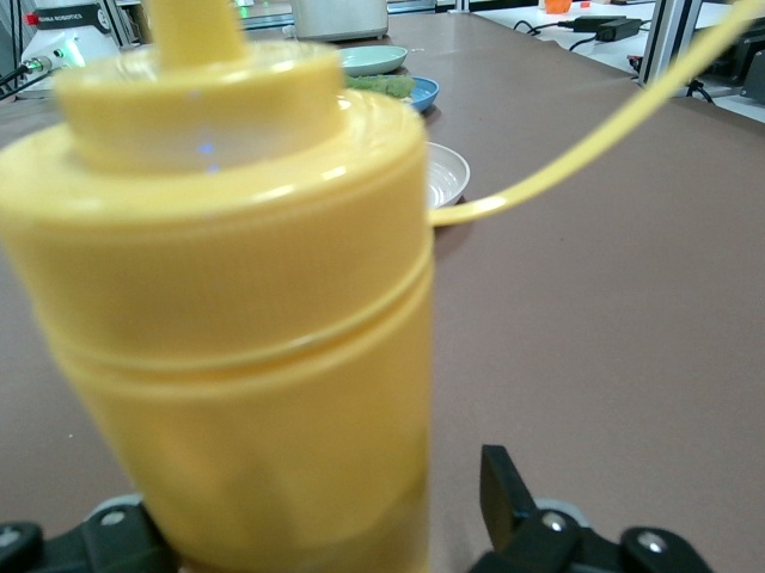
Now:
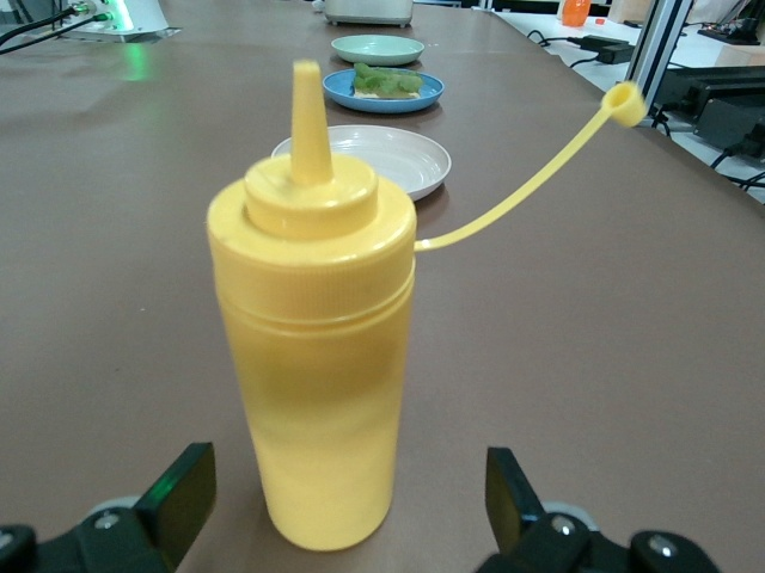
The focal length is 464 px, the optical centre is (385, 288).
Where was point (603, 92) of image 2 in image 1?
[615, 67]
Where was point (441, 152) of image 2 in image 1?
[452, 156]
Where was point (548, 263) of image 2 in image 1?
[628, 281]
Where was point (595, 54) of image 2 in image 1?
[593, 34]
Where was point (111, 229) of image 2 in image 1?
hidden
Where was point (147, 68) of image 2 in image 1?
hidden
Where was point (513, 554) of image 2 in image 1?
on the gripper
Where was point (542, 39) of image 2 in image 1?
[530, 29]
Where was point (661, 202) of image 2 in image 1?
[742, 179]
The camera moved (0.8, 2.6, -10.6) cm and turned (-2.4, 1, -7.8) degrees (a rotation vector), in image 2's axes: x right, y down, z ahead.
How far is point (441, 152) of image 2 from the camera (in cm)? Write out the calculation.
Same point in image 1: (452, 156)
Lens distortion: small
With the camera's turn undone = (452, 156) rotated by (2.4, -1, 7.8) degrees = (463, 145)
Shift in x = 463 − 441 = 22 px
Pixels from centre = 463 − 385 = 78 px
Depth = (focal length × move right − pixels from centre × move ahead) / shift = (464 × 0.8 − 78 × (-10.6)) / 22 = (371.2 − (-826.8)) / 22 = 1198 / 22 = 54.5 cm
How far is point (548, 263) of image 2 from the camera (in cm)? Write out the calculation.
Same point in image 1: (628, 281)
Lens distortion: small
With the camera's turn undone = (628, 281) rotated by (2.4, -1, 7.8) degrees = (618, 294)
Shift in x = 618 − 548 = 70 px
Pixels from centre = 618 − 385 = 233 px
Depth = (focal length × move right − pixels from centre × move ahead) / shift = (464 × 0.8 − 233 × (-10.6)) / 70 = (371.2 − (-2469.8)) / 70 = 2841 / 70 = 40.6 cm
